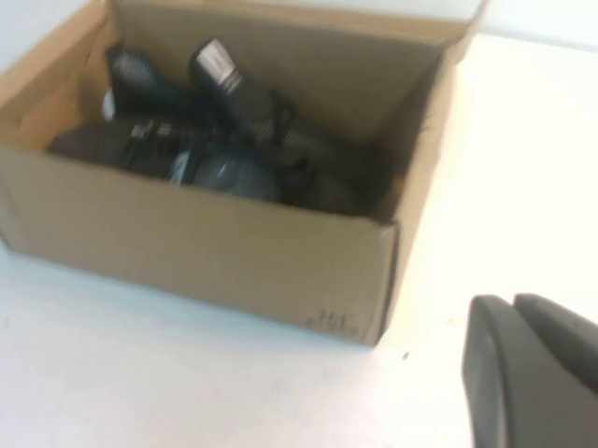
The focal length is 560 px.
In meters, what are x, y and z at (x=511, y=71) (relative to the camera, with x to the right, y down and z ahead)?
(0.250, -0.181, 0.644)

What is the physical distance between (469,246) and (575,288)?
0.083m

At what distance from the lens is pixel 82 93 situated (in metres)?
0.516

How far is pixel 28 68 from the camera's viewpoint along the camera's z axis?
1.479 ft

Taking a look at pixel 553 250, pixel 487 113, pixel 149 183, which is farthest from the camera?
pixel 487 113

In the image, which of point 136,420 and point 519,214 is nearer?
point 136,420

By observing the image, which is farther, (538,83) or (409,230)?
(538,83)

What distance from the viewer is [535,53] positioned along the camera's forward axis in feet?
2.198

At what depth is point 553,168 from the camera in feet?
1.733

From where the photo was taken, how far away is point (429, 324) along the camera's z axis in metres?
0.415

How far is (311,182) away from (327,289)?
12.1 centimetres

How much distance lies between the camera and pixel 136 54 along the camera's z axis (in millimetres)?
490

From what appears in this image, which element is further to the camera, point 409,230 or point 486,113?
point 486,113

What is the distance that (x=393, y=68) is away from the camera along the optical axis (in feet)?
1.557

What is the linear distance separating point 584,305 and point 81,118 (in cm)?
45.4

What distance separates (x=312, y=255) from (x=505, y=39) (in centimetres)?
50.0

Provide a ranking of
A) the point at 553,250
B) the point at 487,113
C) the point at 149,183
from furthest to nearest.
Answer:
the point at 487,113 → the point at 553,250 → the point at 149,183

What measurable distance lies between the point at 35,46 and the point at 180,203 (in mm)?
220

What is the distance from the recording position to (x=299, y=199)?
44.9 cm

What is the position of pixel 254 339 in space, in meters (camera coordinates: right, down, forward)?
(-0.027, 0.080, 0.410)

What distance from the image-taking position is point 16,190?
1.317 feet

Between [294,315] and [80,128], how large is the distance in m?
0.239

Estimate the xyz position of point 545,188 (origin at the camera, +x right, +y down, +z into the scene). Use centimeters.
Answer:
(22.9, -3.8, 51.0)
